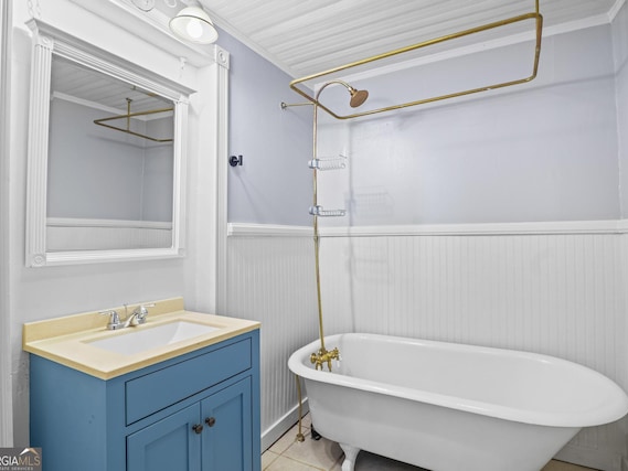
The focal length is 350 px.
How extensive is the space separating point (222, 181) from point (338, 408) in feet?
4.38

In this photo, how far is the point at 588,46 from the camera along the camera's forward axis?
1.93m

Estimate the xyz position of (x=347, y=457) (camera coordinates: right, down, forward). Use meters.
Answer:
(0.17, 1.16, 1.83)

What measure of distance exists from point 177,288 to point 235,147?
85 centimetres

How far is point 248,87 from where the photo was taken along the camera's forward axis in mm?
2136

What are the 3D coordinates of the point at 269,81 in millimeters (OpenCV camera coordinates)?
(-285, -1008, 2303)

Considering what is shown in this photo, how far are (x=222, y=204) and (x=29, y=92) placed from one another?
0.89 metres

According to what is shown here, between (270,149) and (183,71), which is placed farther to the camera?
(270,149)

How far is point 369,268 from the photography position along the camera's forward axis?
2540 mm

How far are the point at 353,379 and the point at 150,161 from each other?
1445 mm

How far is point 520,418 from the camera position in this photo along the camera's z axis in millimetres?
1330

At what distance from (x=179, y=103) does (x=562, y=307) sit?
2370 millimetres

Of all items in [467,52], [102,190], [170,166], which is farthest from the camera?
[467,52]

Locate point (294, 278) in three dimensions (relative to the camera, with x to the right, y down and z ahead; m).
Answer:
(-0.14, 0.30, 2.46)

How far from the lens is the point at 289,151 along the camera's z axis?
8.11 ft

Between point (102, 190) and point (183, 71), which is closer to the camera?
point (102, 190)

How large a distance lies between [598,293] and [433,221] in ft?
3.21

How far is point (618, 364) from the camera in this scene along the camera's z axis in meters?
1.84

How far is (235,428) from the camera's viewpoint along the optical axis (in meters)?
1.42

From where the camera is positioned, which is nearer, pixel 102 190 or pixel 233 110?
pixel 102 190

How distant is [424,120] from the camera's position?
237 centimetres

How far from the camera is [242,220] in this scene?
207 cm

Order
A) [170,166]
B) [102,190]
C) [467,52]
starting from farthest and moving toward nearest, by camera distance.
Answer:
[467,52], [170,166], [102,190]
